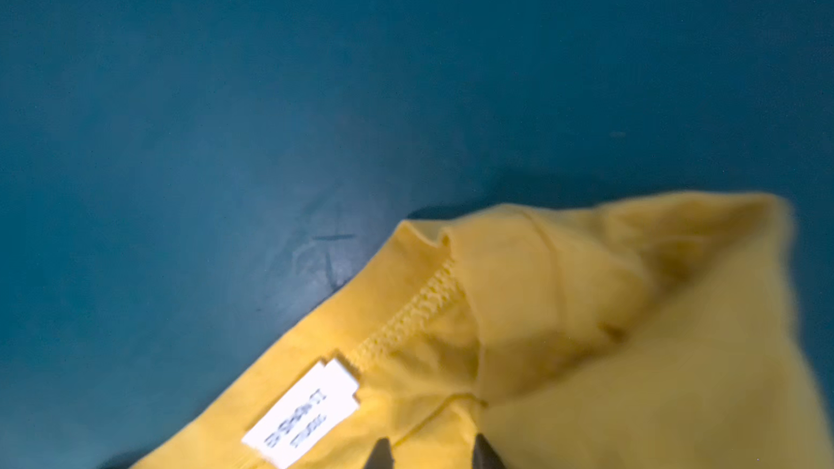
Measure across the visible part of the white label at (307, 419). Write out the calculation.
Actual size ≈ 1.7 cm
Opposite edges: (284, 395), (323, 436)
Size in the image = √((323 - 284)² + (436 - 395)²) = 57 px
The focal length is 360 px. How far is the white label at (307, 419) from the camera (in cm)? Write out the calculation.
Distance = focal length × actual size / size in the image = 360 × 1.7 / 57 = 10.7 cm
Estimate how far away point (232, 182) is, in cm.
9.5
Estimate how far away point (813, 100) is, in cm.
6.9
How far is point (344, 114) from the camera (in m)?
0.086
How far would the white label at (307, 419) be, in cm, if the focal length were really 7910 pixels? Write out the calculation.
Distance = focal length × actual size / size in the image = 7910 × 1.7 / 57 = 235.9 cm
